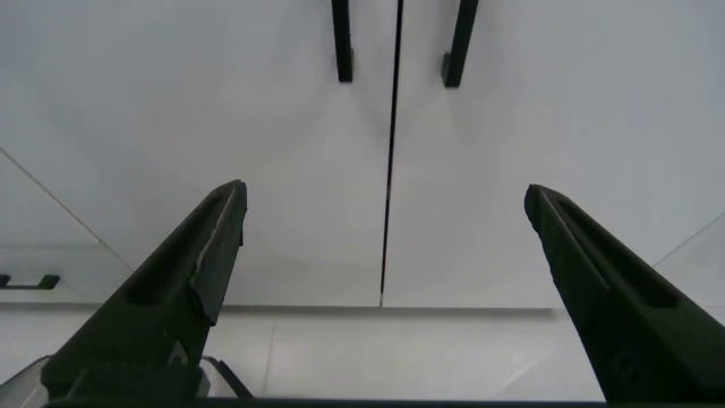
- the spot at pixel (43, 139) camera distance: 37 cm
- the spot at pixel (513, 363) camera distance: 66 cm
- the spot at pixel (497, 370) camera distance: 65 cm
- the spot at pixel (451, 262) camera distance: 52 cm
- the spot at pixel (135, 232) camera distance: 51 cm
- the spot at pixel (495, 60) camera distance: 30 cm
